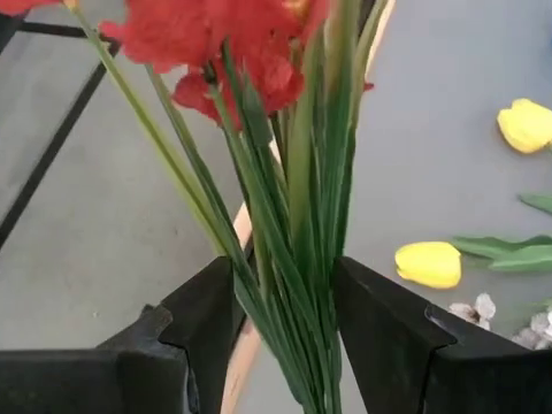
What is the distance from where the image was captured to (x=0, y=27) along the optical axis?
2062 mm

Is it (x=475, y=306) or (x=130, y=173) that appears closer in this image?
(x=475, y=306)

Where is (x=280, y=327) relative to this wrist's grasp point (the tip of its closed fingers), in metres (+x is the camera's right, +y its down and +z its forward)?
(-0.001, 0.016, 0.003)

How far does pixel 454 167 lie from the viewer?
326 millimetres

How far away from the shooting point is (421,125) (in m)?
0.35

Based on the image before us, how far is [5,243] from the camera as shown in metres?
1.44

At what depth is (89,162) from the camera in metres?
1.52

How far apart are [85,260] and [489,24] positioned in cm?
138.2

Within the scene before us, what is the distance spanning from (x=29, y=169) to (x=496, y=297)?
1.81 m

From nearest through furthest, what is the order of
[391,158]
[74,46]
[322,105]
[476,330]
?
1. [476,330]
2. [322,105]
3. [391,158]
4. [74,46]

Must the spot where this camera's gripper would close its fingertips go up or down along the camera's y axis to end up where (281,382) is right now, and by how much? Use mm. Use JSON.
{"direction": "down", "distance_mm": 112}

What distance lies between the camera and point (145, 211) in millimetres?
1376

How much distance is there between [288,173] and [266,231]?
0.02 meters

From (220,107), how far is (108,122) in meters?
1.70

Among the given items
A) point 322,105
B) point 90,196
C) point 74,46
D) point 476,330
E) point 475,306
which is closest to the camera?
point 476,330

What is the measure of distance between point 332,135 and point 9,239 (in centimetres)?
174.3

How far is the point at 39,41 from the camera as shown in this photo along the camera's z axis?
1.94 metres

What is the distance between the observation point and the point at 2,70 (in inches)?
74.65

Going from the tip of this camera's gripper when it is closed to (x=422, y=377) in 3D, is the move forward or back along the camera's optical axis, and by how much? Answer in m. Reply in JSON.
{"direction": "back", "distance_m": 0.047}

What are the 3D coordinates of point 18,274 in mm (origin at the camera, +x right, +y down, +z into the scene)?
(-1001, 262, 1367)

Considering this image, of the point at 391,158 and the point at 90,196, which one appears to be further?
the point at 90,196

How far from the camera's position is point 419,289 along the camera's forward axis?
291 millimetres

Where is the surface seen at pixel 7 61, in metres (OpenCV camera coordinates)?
(-1.467, -0.796, 1.919)

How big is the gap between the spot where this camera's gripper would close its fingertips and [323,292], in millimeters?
13

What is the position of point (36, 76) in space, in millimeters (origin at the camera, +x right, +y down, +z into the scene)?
(-1235, -673, 1821)

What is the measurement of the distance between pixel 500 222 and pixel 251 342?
21.6 cm

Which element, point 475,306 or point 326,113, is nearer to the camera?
point 326,113
